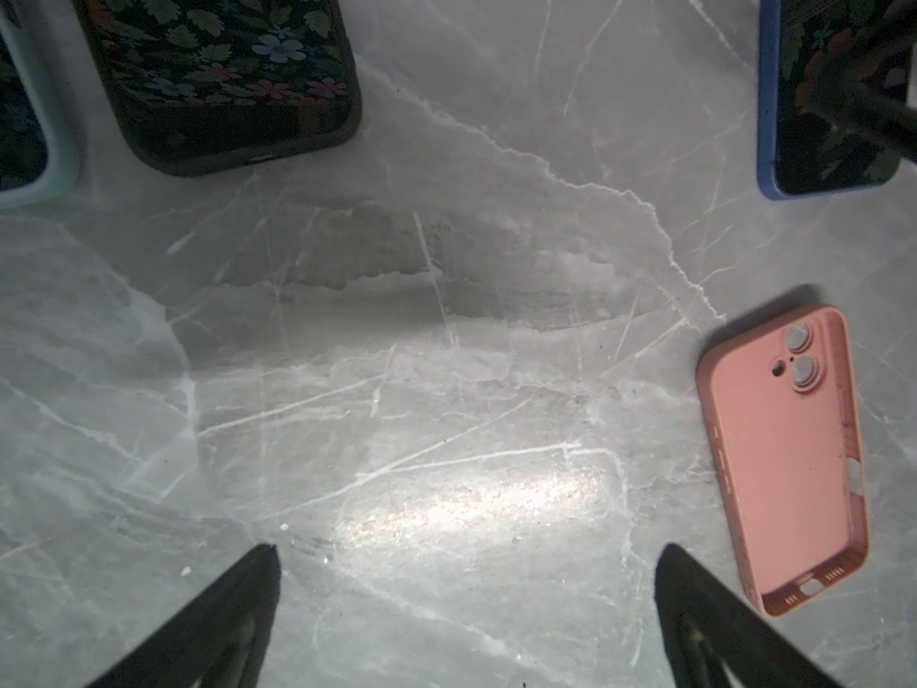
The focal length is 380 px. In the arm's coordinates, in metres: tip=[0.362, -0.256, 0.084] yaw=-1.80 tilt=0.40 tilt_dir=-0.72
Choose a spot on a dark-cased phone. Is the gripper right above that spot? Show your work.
Dark-cased phone: pixel (227, 72)
Going straight down, the gripper lands at: (433, 455)
Offset right in the picture ~ -0.065 m
Offset up in the picture ~ 0.129 m
Picture right, in the arm's axes = (cos(yaw), sin(yaw)) = (cos(-1.80), sin(-1.80)) = (-0.227, -0.974)
Picture up, in the arm's axes = (-sin(yaw), cos(yaw)) = (0.974, -0.227)
Move = offset right * picture right + offset up * picture up = -0.065 * (-0.227, -0.974) + 0.129 * (0.974, -0.227) = (0.140, 0.034) m
Goal = tip + move = (0.362, -0.256) + (0.140, 0.034) = (0.502, -0.222) m
Length of the move = sqrt(0.140**2 + 0.034**2) = 0.144 m
Lined up (within 0.02 m)? 0.144 >= 0.02, so no
